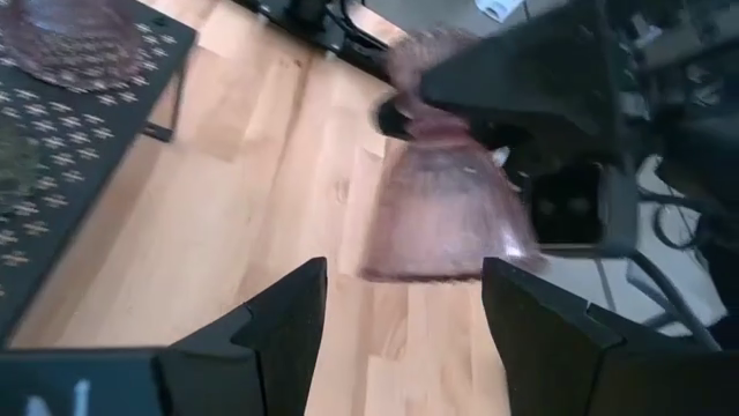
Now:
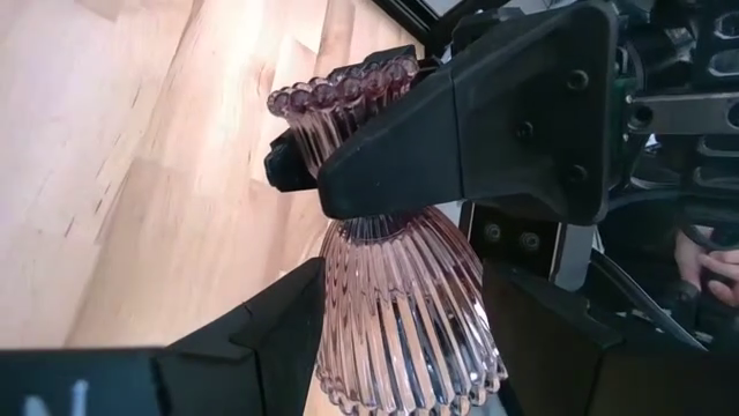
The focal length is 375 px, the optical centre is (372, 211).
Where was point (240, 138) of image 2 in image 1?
[328, 238]
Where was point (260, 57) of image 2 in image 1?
[338, 167]
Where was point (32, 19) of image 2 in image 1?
[183, 173]
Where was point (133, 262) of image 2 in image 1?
hidden
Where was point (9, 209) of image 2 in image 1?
[169, 316]
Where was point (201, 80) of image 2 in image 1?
[294, 195]
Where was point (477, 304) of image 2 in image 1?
moved
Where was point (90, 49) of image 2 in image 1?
[217, 186]
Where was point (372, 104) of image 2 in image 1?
moved
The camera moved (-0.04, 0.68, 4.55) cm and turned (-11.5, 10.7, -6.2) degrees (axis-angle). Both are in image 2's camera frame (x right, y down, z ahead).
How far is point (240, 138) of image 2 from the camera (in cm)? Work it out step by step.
In image 1: (328, 238)
Lens distortion: small
Corrected for the turn = (328, 238) rotated by (11.5, -10.7, 6.2) degrees = (255, 153)
Disparity in x = 255 − 240 = 15 px
Pixels from centre = 255 − 372 = -117 px
Depth = (focal length × move right − pixels from centre × move ahead) / disparity = (375 × (-0.04) − (-117) × 4.55) / 15 = (-15 − (-532.35)) / 15 = 517.35 / 15 = 34.5 cm
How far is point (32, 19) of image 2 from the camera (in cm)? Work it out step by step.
In image 1: (183, 173)
Lens distortion: small
Corrected for the turn = (183, 173) rotated by (11.5, -10.7, 6.2) degrees = (82, 55)
Disparity in x = 82 − 32 = 50 px
Pixels from centre = 82 − 372 = -290 px
Depth = (focal length × move right − pixels from centre × move ahead) / disparity = (375 × (-0.04) − (-290) × 4.55) / 50 = (-15 − (-1319.5)) / 50 = 1304.5 / 50 = 26.1 cm
